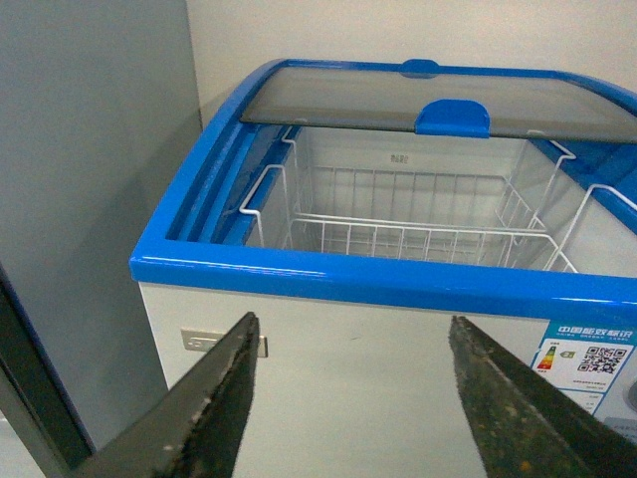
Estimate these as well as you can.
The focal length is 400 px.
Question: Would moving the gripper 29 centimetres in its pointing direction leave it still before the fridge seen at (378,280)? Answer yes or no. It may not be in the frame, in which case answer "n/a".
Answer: No.

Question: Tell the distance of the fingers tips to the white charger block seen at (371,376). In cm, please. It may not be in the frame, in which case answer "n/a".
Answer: n/a

